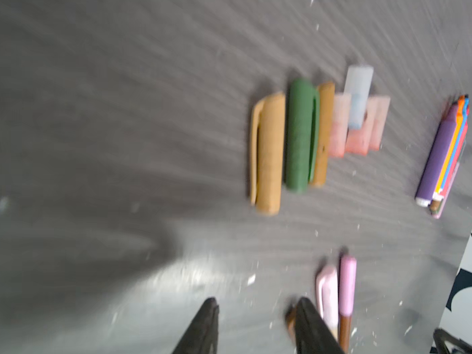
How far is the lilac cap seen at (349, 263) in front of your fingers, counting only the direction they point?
Approximately 8.2 cm
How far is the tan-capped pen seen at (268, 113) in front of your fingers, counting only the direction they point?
Approximately 5.2 cm
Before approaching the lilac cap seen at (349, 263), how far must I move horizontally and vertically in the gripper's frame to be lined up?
8.2 cm right / 5.7 cm down
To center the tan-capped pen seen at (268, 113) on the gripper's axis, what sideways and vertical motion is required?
0.8 cm right / 6.7 cm up
